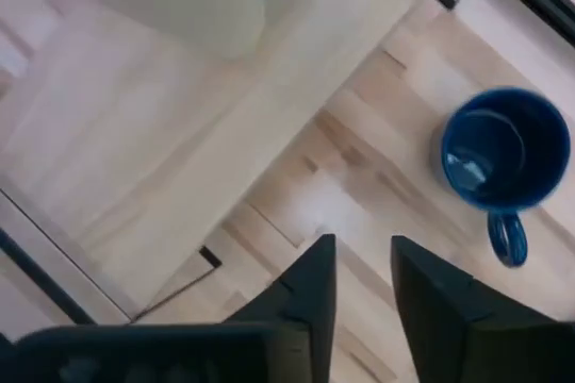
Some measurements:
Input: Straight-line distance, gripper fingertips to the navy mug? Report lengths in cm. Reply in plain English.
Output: The distance separating the navy mug from the fingertips is 31.0 cm.
